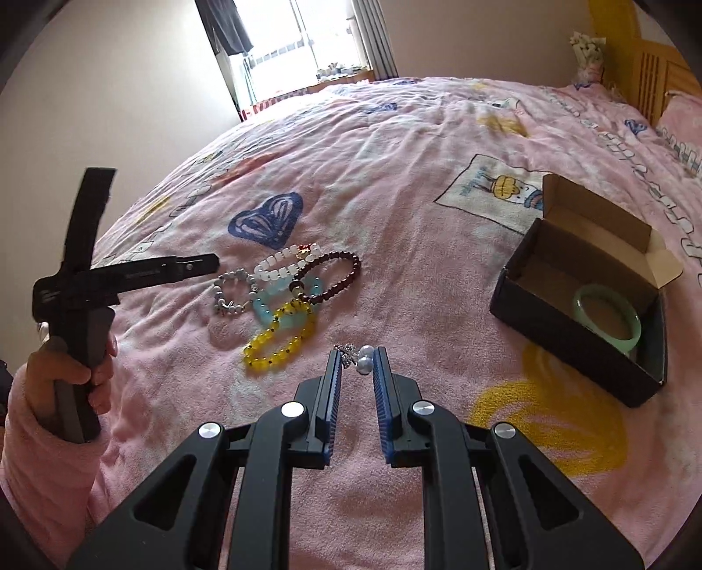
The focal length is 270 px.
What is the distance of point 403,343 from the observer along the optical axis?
0.641ft

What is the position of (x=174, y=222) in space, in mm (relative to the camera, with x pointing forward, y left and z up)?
(445, 361, 136)

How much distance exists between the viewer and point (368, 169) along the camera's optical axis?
1.216 ft

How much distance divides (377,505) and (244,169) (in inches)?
24.08

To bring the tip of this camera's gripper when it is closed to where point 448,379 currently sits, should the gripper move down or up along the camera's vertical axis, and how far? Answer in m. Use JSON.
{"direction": "down", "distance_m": 0.024}

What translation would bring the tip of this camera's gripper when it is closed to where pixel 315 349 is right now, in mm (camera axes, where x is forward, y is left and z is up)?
(80, 32, -11)

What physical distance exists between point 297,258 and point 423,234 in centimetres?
13.7

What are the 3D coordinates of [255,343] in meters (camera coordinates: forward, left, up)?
(0.223, 0.086, -0.047)

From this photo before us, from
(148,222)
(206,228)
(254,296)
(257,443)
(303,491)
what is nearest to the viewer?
(257,443)

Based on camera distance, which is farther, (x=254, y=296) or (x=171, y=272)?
(x=254, y=296)

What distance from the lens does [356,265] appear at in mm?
256

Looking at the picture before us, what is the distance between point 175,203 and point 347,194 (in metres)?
0.479

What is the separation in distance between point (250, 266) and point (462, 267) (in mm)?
228

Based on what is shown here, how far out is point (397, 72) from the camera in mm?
1486

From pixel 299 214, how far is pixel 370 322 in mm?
196

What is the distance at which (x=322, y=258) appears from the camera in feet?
0.900

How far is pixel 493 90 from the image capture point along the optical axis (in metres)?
0.693

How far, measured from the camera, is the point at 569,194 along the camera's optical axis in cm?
23.2

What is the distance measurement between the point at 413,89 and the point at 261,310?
1.038m

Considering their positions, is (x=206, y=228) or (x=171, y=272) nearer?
(x=171, y=272)

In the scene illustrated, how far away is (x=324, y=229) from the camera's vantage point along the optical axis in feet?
1.014

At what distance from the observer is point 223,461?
60mm

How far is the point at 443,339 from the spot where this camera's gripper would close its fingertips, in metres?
0.087

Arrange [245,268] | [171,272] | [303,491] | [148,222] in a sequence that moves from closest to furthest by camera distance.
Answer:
[303,491], [171,272], [245,268], [148,222]

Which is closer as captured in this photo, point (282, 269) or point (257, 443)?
point (257, 443)

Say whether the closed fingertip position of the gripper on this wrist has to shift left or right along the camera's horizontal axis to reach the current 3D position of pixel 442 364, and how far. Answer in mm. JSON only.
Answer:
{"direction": "right", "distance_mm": 61}

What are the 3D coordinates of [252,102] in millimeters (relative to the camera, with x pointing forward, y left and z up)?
(2419, 1172, 2165)
